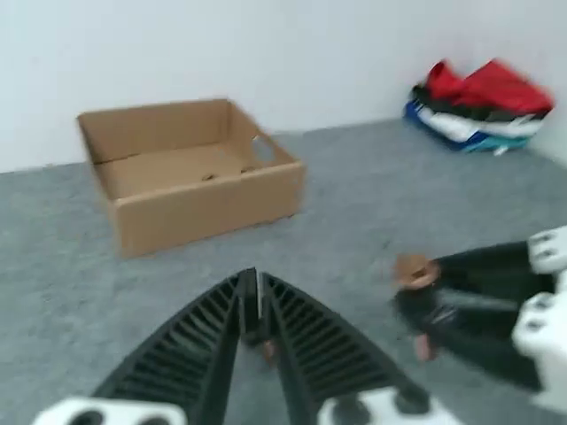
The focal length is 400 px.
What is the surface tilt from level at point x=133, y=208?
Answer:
88 degrees
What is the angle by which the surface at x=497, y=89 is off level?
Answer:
4 degrees
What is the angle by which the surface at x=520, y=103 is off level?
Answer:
19 degrees
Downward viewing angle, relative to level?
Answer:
36 degrees
